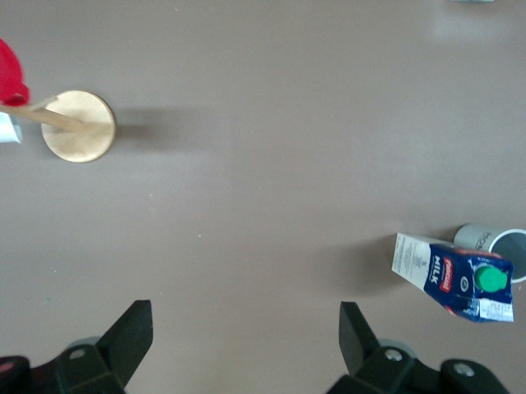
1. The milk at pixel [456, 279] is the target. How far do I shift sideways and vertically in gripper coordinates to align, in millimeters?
259 millimeters to the right, 63 millimeters down
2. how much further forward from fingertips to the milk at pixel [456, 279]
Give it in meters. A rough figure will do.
0.24 meters
